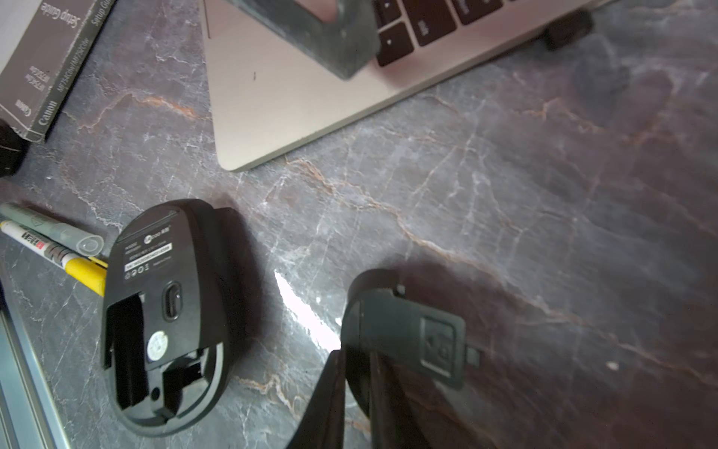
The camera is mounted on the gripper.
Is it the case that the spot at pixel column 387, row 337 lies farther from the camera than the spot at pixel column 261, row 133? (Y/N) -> N
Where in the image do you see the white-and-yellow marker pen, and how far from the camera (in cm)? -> column 58, row 257, 16.7 cm
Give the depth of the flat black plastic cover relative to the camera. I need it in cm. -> 7.8
